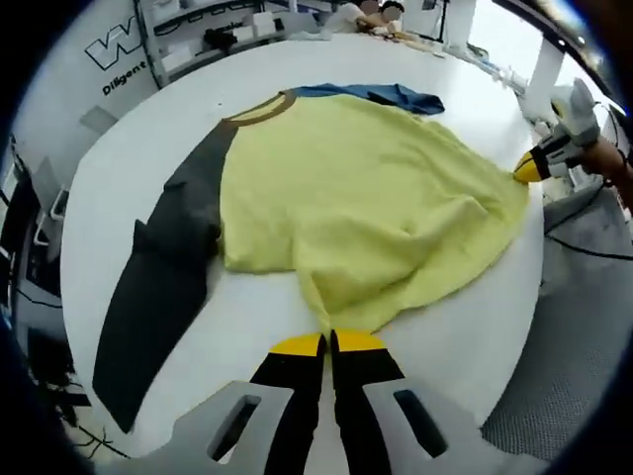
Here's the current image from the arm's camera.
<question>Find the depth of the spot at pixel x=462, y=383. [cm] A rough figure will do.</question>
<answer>11</answer>
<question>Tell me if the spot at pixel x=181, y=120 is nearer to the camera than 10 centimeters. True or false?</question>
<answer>false</answer>
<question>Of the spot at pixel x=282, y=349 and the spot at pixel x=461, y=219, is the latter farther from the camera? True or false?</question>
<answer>true</answer>
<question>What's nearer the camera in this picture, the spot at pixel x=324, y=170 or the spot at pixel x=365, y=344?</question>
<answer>spot at pixel x=365, y=344</answer>
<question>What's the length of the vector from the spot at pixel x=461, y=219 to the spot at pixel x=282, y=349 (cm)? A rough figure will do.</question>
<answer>18</answer>
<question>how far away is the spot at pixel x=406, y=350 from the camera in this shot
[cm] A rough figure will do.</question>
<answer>13</answer>
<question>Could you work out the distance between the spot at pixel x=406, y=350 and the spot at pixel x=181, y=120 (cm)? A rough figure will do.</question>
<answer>50</answer>
